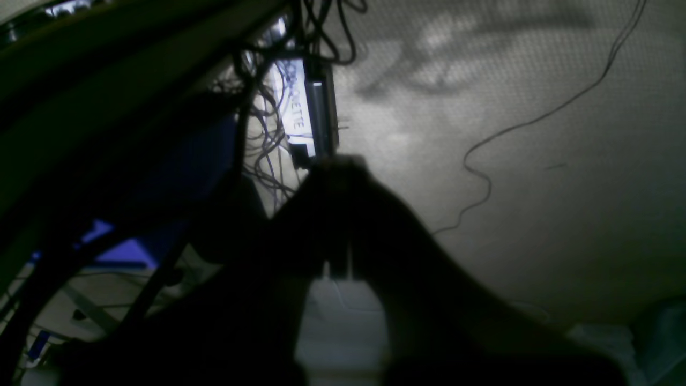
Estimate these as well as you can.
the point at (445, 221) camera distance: 31.6 in
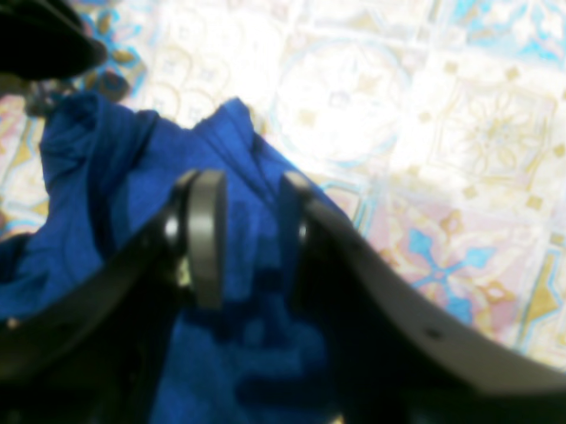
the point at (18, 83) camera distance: 8.9 in
